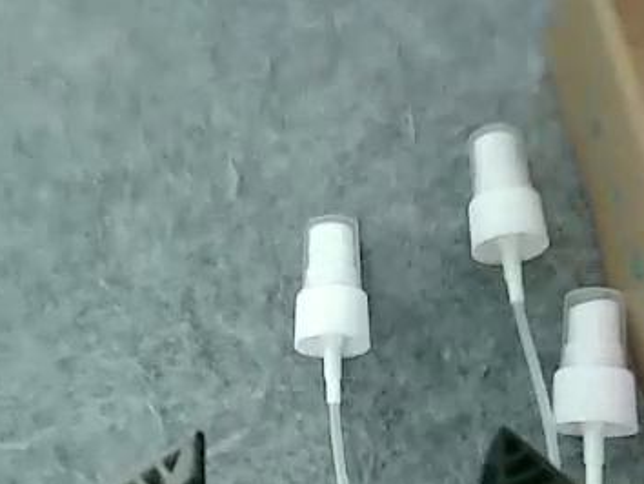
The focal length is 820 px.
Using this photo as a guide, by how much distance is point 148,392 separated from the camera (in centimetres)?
24.1

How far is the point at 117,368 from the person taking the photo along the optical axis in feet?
0.804

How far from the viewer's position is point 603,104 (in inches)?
9.62

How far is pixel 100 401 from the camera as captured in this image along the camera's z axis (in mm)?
241

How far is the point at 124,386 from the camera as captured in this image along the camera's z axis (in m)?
0.242

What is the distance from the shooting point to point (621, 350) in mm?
224

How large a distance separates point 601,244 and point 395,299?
0.212 feet

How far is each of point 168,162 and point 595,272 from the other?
0.140 meters

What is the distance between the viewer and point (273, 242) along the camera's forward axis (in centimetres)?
26.0

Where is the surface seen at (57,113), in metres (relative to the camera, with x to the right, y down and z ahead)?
(-0.092, -0.044, 0.288)

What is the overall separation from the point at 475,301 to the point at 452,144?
0.055 meters

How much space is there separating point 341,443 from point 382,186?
84 millimetres

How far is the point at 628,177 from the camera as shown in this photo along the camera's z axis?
0.231 metres

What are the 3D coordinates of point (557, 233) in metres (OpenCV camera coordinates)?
(0.072, -0.002, 0.257)

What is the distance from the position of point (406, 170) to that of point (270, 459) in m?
0.102

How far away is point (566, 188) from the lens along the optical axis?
264mm

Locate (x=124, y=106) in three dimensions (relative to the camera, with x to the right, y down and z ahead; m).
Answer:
(-0.068, -0.046, 0.286)

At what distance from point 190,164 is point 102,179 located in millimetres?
30
